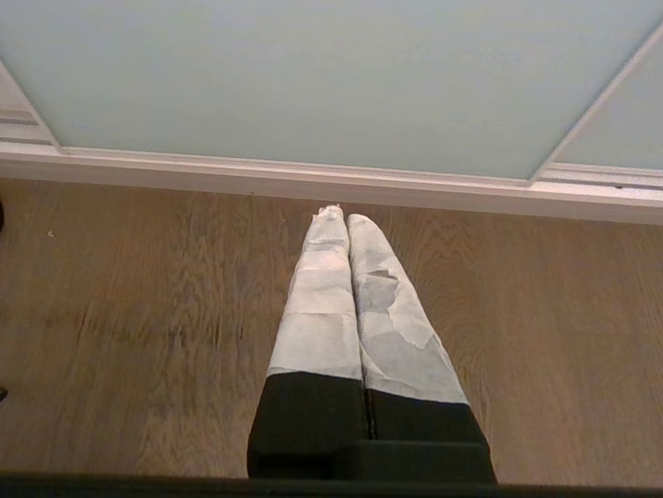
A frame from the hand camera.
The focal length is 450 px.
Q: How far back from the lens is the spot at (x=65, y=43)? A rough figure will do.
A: 0.55 m.
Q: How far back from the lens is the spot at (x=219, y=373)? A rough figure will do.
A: 0.69 m.
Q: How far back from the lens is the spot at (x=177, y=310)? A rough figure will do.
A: 0.73 m.
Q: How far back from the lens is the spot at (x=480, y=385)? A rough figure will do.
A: 0.74 m.
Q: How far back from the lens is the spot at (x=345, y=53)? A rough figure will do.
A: 0.56 m.
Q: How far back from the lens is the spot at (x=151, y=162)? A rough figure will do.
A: 0.76 m.
